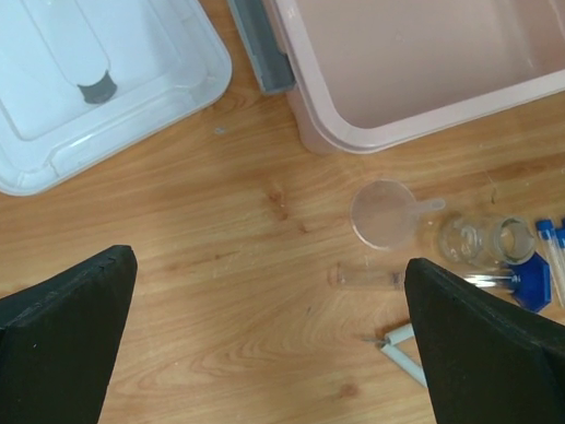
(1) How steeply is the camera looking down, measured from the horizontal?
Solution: ~80 degrees
